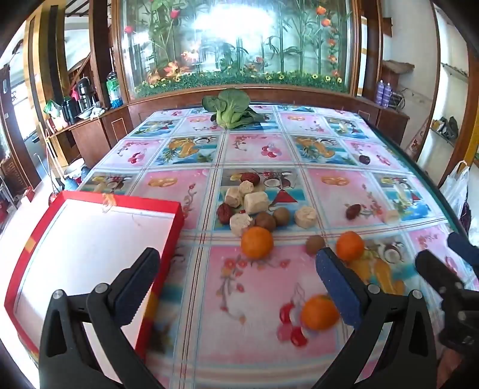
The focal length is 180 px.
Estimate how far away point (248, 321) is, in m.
0.131
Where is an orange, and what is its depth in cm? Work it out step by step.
Position in the image: (257, 239)
Edges: (257, 226), (257, 259)
Span in the image = 259 - 226 = 33 px
Actual span: about 3.2 cm
Depth = focal length * actual span / span in the image = 180 * 3.2 / 33 = 17.5 cm
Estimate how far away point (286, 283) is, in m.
0.156
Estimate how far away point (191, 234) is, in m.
0.204
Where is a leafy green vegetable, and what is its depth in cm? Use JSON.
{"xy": [232, 108], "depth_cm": 39.3}
